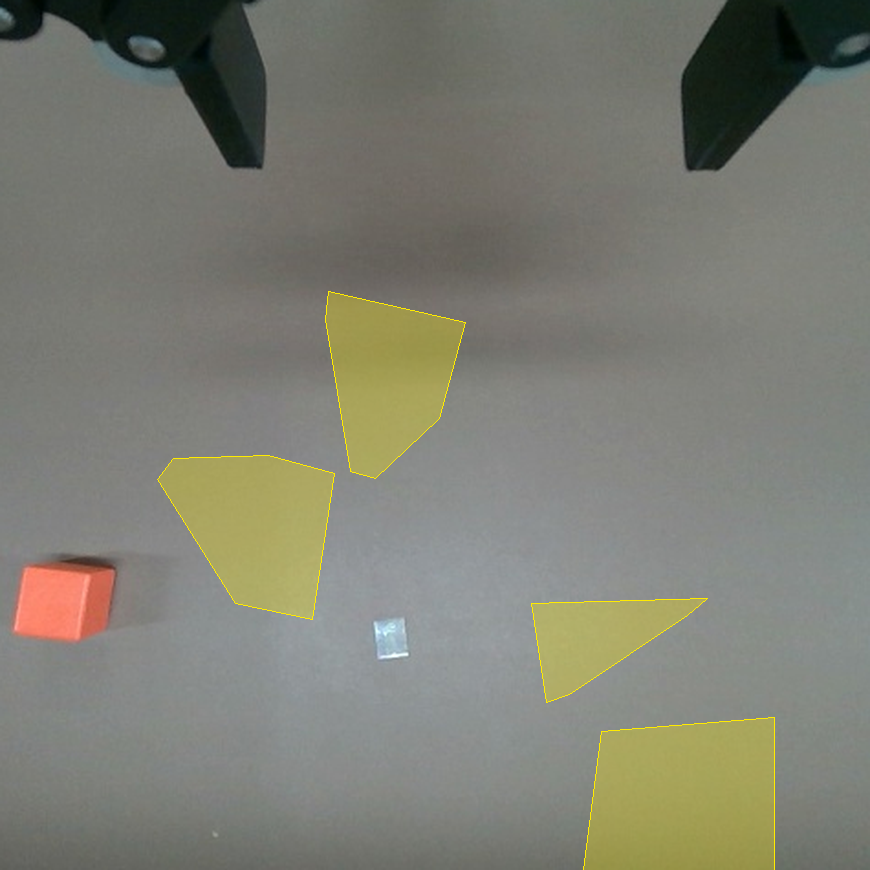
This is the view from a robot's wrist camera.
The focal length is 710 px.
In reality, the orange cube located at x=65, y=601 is 7 centimeters wide.
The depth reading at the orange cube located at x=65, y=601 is 51 centimeters.
